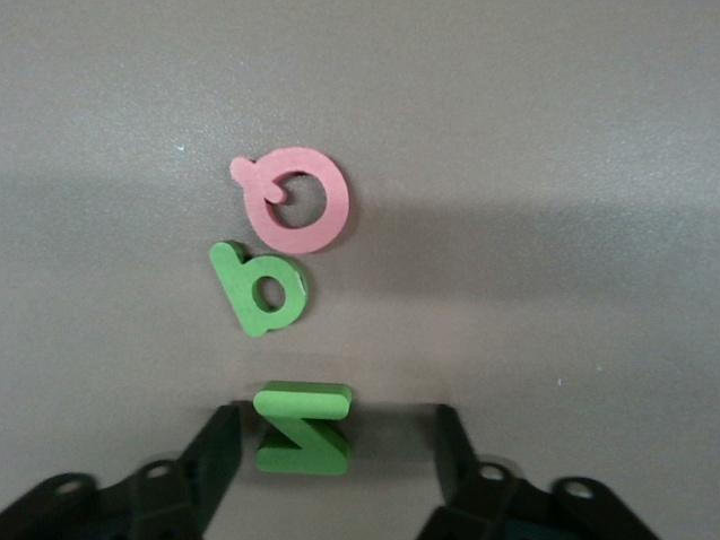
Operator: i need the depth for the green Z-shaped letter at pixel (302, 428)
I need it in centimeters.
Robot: 14.7 cm
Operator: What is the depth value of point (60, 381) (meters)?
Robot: 0.156 m
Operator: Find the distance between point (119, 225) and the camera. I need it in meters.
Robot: 0.147 m
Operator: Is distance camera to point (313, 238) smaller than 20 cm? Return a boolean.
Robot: True
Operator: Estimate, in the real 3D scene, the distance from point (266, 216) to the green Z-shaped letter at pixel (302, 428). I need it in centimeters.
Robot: 7.2 cm
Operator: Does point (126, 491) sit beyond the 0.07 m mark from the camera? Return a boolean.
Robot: True
